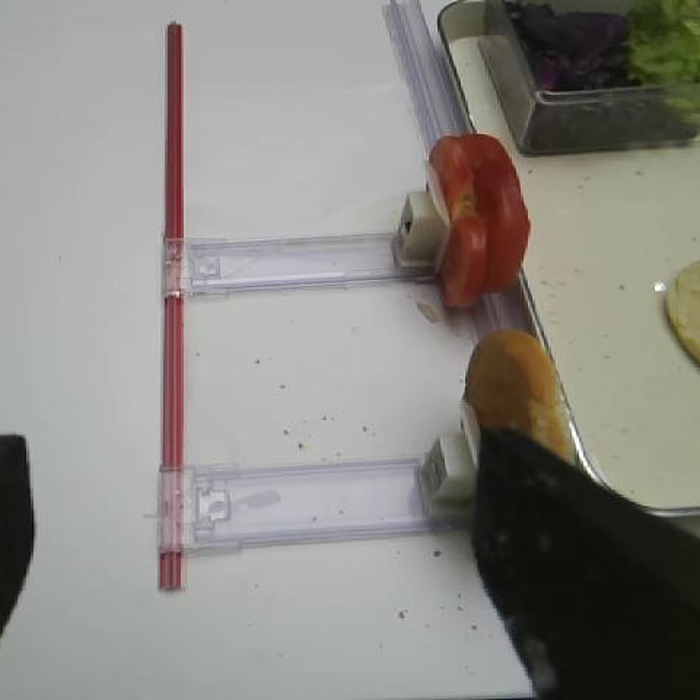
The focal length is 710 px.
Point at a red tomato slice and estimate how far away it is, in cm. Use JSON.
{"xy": [463, 269], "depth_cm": 34.6}
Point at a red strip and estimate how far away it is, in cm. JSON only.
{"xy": [171, 560], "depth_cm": 31.8}
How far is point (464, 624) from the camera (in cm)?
30.3
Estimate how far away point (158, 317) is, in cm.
39.0
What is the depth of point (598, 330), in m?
0.376
